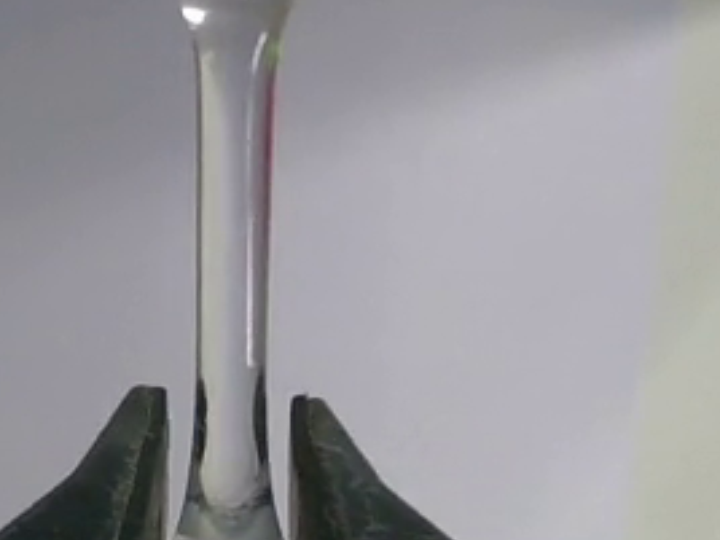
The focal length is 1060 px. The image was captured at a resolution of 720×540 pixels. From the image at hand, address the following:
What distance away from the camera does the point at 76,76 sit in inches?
31.41

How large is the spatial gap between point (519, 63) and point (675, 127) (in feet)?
0.579

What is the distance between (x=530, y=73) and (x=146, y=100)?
32.4 cm

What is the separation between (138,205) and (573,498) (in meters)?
0.477

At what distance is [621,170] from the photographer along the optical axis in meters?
0.946

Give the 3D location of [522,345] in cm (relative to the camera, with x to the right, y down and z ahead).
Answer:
(13.9, 6.6, 93.9)

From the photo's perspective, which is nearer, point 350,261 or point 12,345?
point 12,345

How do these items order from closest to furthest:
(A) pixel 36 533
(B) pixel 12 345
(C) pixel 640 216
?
(A) pixel 36 533
(B) pixel 12 345
(C) pixel 640 216

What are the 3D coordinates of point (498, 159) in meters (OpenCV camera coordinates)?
(0.114, -0.093, 0.906)

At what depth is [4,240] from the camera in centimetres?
79.0

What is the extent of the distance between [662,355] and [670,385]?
0.030 metres

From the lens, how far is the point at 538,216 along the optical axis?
3.037ft

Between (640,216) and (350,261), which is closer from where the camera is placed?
(350,261)

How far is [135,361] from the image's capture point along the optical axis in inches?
31.96

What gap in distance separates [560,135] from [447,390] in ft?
0.782

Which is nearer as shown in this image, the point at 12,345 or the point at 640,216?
the point at 12,345

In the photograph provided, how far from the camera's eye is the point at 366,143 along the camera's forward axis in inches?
34.15

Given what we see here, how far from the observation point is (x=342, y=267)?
0.876 meters

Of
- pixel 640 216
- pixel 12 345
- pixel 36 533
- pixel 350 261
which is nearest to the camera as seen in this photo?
pixel 36 533

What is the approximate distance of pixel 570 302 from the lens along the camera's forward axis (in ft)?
3.113

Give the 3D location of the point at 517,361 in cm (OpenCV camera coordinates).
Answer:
(13.5, 8.0, 93.9)

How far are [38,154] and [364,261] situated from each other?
27.8 centimetres

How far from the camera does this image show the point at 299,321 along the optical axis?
0.870 m
